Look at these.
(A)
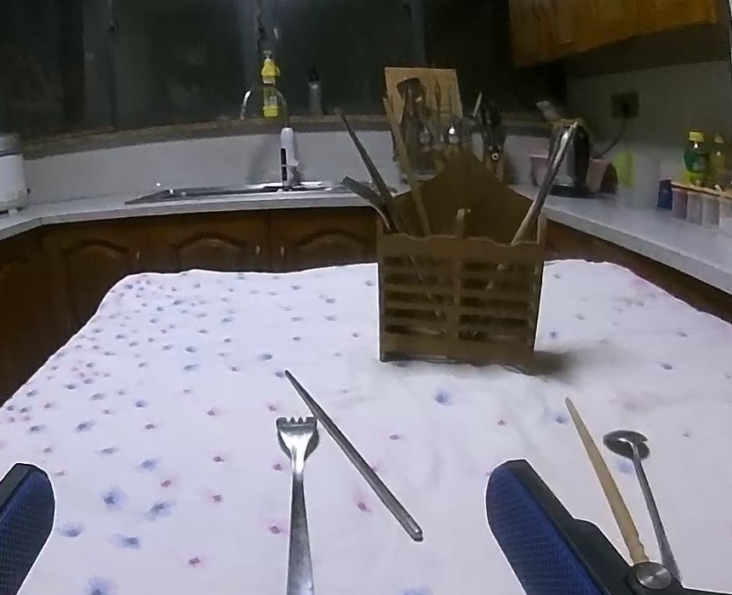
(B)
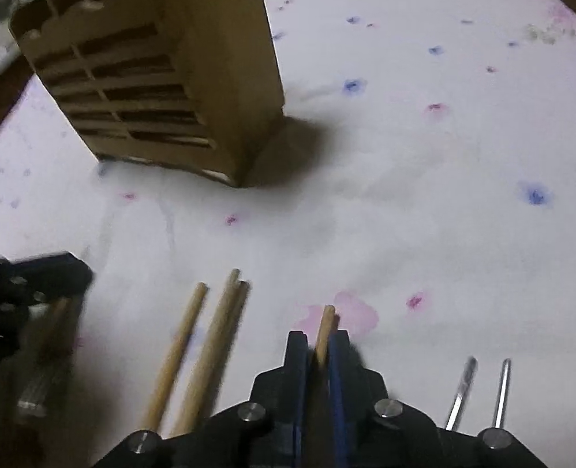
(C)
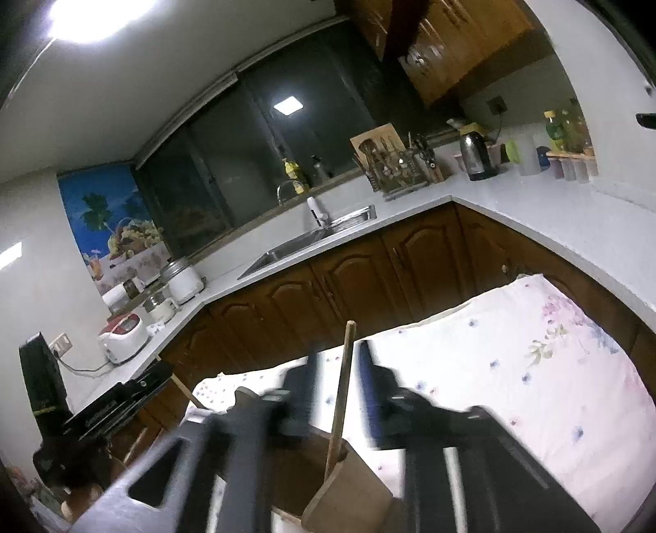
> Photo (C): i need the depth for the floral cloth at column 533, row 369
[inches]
8.9in
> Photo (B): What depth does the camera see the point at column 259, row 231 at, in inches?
6.4in
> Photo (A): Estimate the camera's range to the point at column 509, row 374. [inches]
18.0in
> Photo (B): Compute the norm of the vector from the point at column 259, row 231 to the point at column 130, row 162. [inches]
4.9in
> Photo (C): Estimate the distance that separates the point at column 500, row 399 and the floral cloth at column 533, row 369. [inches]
2.4in
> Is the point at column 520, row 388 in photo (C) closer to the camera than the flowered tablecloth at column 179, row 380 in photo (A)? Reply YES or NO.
YES
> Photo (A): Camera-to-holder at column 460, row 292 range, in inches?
18.2in
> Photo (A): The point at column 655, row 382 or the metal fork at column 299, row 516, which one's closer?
The metal fork at column 299, row 516
